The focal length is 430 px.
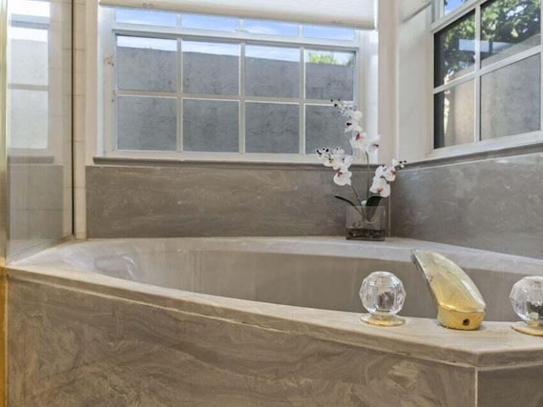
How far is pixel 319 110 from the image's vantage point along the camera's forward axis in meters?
2.00

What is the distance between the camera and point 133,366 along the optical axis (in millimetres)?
688

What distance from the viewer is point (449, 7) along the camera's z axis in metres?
1.72

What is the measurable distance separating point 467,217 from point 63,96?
4.78 feet

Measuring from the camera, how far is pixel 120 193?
1.64m

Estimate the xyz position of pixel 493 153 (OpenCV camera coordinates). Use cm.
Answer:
(63, -14, 124)

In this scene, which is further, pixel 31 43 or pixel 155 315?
pixel 31 43

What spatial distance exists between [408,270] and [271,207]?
648 mm

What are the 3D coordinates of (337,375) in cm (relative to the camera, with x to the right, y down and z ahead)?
(8, 21, 53)

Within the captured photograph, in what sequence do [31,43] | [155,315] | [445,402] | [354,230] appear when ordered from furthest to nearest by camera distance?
[354,230]
[31,43]
[155,315]
[445,402]

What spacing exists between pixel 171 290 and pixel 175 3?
138 cm

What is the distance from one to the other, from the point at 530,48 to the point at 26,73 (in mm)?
1498

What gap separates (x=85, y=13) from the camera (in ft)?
5.46

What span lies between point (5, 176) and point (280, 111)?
1.20 meters

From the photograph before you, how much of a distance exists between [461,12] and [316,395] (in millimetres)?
1598

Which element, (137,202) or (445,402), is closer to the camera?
(445,402)

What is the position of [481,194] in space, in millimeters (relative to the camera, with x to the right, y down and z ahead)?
(621, -25, 1280)

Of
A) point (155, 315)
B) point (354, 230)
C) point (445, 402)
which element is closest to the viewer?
point (445, 402)

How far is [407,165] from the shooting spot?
1.72 metres

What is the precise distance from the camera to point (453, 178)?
141cm

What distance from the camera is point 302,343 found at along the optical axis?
55cm

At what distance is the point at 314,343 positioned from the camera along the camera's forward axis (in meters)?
0.54

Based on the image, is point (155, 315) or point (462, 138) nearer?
point (155, 315)
